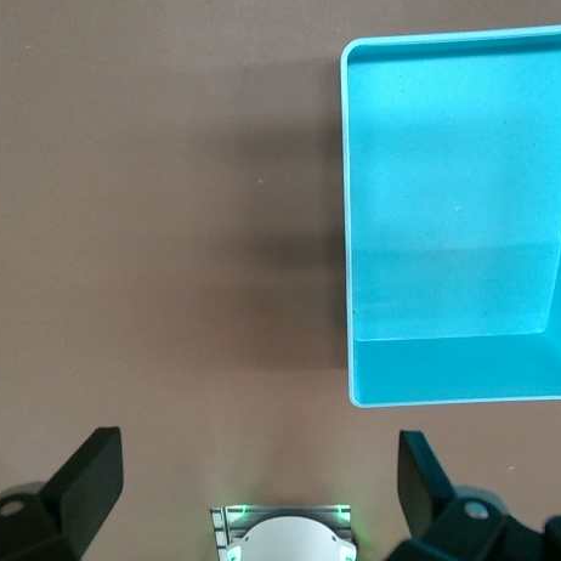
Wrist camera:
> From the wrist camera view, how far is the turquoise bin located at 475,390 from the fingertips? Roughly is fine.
roughly 347mm
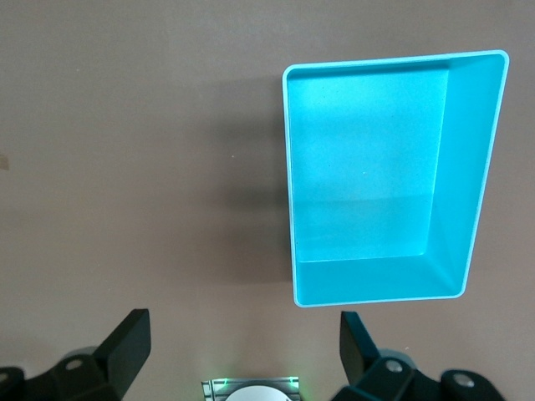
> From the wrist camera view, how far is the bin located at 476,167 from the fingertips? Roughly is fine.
roughly 365mm
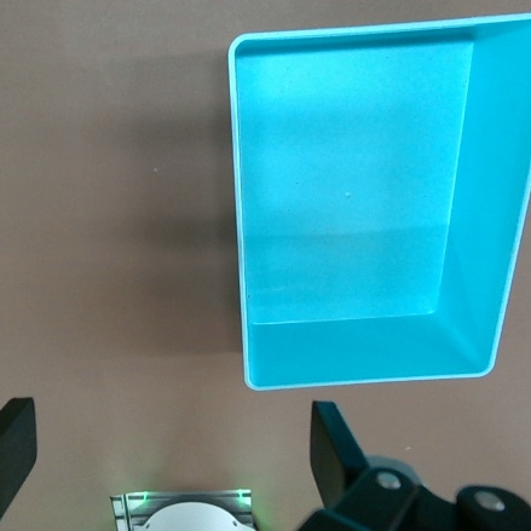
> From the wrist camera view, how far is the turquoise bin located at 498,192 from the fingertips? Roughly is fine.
roughly 375mm
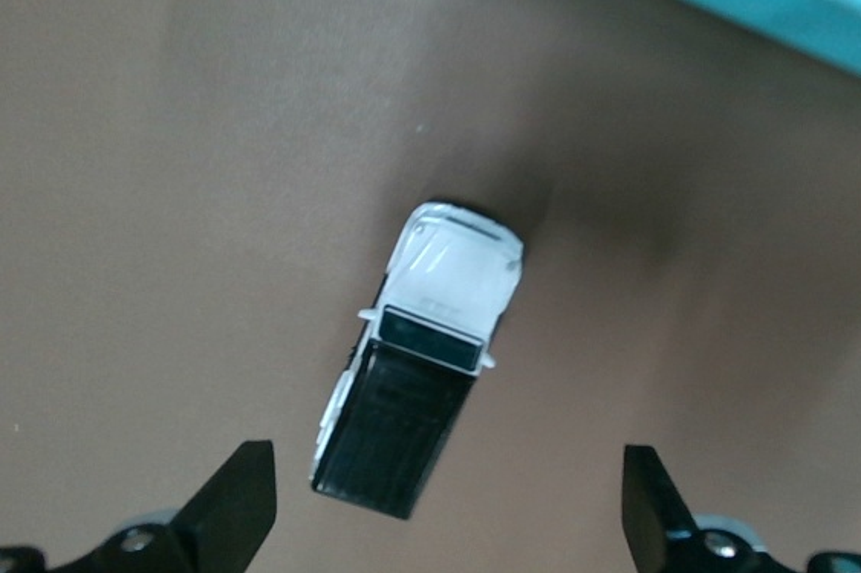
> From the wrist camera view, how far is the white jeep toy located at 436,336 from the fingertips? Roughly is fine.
roughly 63mm
